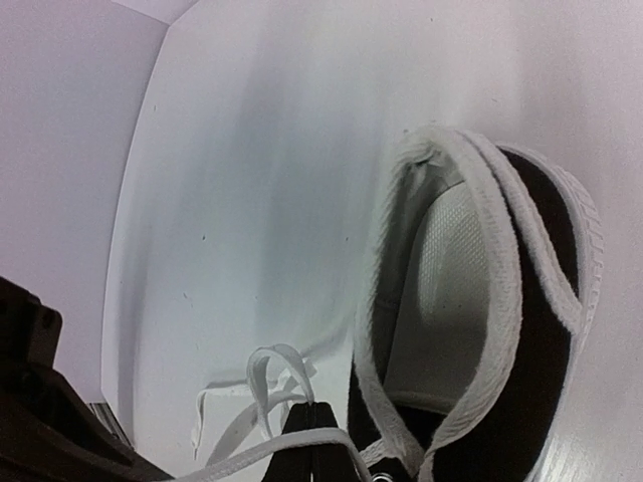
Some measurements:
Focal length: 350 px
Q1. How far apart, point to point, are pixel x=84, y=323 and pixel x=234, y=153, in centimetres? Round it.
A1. roughly 46 cm

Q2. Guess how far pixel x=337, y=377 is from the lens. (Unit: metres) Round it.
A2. roughly 0.18 m

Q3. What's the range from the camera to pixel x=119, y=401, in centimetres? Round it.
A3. roughly 45 cm

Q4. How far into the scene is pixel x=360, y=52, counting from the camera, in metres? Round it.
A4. roughly 0.20 m

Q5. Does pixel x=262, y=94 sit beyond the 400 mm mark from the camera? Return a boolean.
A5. false

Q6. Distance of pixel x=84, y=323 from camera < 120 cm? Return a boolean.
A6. true

